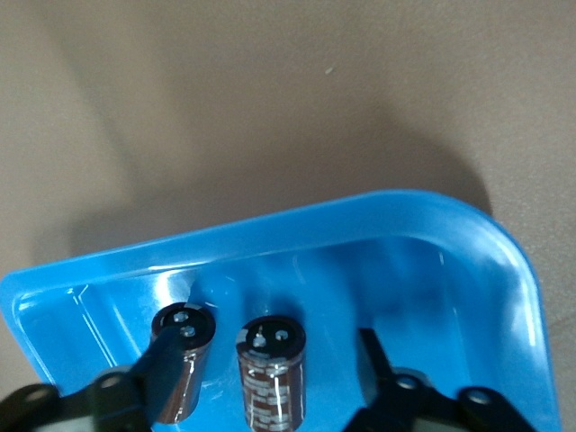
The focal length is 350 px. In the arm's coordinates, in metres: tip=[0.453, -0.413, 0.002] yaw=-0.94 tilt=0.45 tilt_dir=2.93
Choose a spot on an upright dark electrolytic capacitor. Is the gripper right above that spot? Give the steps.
Upright dark electrolytic capacitor: at (269, 377)
Where the gripper would land: (269, 351)
Gap right in the picture ≈ 0.010 m
Gap up in the picture ≈ 0.010 m (measured parallel to the ground, though from here the point appears below the landing spot)
Picture right, in the arm's axes = (cos(yaw), sin(yaw)) = (cos(-0.94), sin(-0.94)) = (0.590, -0.808)
Picture up, in the arm's axes = (-sin(yaw), cos(yaw)) = (0.808, 0.590)
Move = gap right × picture right + gap up × picture up = 0.010 × (0.590, -0.808) + 0.010 × (0.808, 0.590) = (0.014, -0.002) m
Goal = tip + move = (0.453, -0.413) + (0.014, -0.002) = (0.467, -0.415) m
Distance to move = √(0.014² + (-0.002)²) = 0.014 m
Lined up (within 0.02 m)? 0.014 < 0.02, so yes
